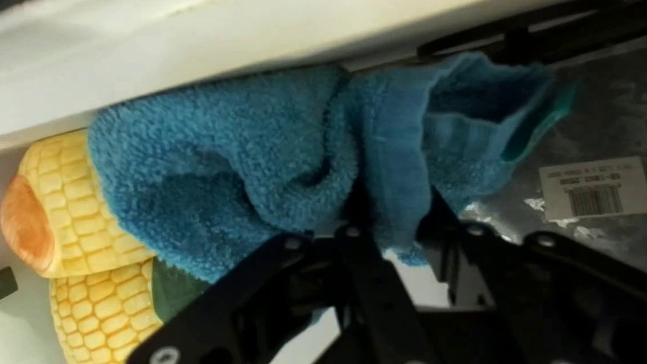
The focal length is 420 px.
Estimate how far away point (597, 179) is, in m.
0.234
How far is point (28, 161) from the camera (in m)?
0.201
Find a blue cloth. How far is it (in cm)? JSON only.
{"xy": [233, 158], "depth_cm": 13.0}
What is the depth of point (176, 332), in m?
0.086
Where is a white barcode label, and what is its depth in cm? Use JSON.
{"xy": [592, 189], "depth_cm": 23.4}
